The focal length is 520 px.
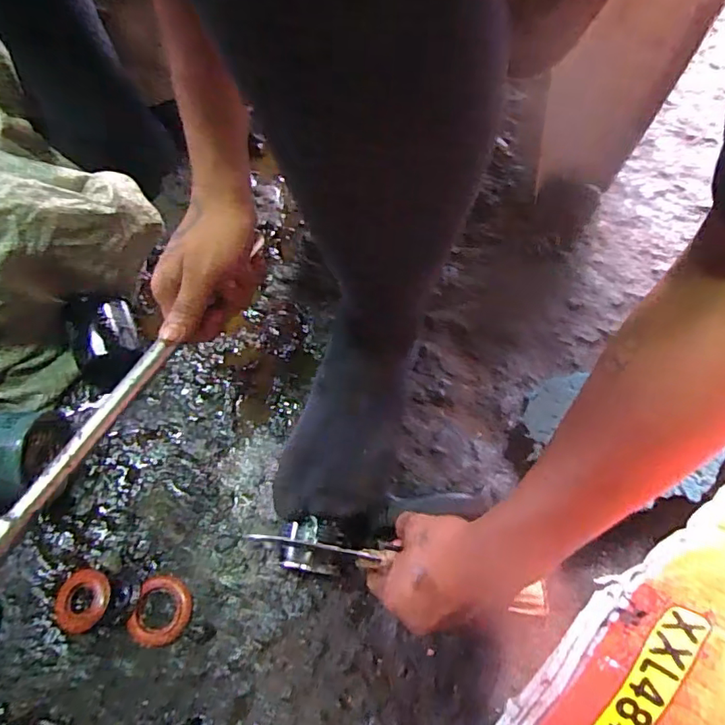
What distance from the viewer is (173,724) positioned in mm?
421

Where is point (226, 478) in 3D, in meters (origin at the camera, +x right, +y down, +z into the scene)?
(-0.133, 0.113, 0.506)

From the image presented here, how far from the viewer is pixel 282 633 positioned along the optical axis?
17.73 inches

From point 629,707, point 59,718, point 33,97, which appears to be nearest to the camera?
point 629,707

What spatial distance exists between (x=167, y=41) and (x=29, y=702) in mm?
518

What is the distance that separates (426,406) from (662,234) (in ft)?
1.194

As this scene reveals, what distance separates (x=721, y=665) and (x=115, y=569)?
0.451m

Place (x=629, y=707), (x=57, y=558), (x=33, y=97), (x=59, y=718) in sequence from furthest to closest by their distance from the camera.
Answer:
1. (x=33, y=97)
2. (x=57, y=558)
3. (x=59, y=718)
4. (x=629, y=707)

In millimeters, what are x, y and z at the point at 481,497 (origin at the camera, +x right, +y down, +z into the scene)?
(107, 122, 469)

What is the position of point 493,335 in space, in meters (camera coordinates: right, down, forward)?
(0.144, -0.030, 0.569)

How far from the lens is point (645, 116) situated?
0.541 m

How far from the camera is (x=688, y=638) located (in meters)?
0.291

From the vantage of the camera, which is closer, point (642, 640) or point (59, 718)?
point (642, 640)

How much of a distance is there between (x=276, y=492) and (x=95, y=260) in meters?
0.276

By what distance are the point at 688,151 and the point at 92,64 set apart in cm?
72.2

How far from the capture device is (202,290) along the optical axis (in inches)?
14.67

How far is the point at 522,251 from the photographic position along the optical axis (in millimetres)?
603

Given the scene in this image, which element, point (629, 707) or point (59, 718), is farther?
point (59, 718)

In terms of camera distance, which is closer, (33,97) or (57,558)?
(57,558)

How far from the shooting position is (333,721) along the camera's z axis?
422 mm

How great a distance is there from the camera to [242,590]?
46.4cm

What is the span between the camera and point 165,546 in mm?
476

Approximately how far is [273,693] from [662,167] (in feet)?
2.402
